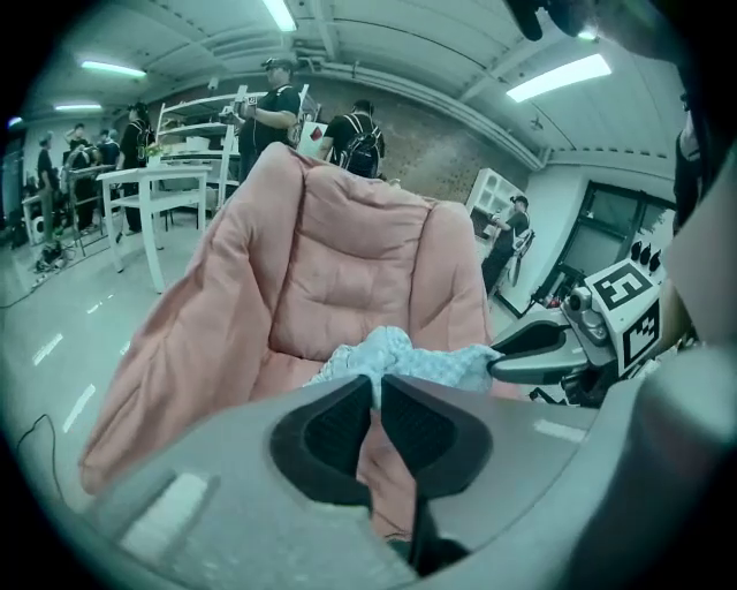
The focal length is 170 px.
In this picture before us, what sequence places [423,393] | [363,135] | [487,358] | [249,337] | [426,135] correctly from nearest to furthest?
[423,393] < [487,358] < [249,337] < [363,135] < [426,135]

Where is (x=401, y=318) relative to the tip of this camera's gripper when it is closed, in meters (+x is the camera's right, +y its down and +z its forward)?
(0.075, 0.028, 0.360)

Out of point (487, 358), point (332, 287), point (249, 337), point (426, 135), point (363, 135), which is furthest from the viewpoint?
point (426, 135)

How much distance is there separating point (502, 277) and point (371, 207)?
10.239 ft

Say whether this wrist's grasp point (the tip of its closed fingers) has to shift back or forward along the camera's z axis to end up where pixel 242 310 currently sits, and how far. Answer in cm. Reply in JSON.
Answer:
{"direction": "forward", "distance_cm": 14.5}

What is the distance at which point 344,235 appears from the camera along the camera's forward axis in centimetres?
44.8

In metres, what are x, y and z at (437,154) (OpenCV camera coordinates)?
(1.042, -2.126, 2.245)

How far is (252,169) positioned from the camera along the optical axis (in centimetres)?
30.5

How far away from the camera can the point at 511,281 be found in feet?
8.253

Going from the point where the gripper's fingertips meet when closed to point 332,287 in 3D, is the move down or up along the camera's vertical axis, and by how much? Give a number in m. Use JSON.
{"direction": "up", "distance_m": 0.058}

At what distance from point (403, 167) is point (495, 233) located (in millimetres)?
1939

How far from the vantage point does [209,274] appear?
0.217m

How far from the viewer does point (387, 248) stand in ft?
1.595

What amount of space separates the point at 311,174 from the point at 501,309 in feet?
9.967

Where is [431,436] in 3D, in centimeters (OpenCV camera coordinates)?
(2.7, 6.7, 6.2)

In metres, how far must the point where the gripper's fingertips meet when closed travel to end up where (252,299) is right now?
0.296

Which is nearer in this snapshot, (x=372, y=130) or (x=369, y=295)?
(x=369, y=295)

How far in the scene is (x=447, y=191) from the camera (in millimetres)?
2543

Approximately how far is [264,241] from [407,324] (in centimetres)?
40.6

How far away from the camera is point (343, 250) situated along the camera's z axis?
1.530 ft

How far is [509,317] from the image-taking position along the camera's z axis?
2.199 m

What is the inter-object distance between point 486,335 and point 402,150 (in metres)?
2.936

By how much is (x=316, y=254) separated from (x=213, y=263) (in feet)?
0.791

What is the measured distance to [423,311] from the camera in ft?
1.500

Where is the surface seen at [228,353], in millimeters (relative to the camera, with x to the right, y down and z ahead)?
(-212, 95, 207)

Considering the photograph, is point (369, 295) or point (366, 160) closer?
point (369, 295)

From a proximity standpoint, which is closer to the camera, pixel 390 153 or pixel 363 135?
pixel 363 135
